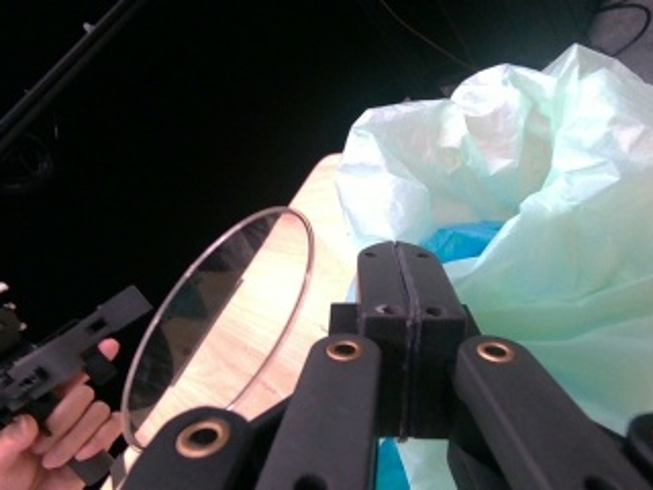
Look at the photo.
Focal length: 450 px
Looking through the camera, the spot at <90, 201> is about 103.6 centimetres away.
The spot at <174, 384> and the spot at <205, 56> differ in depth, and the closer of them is the spot at <174, 384>.
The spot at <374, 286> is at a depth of 9.0 centimetres.
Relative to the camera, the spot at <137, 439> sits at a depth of 26.8 centimetres.
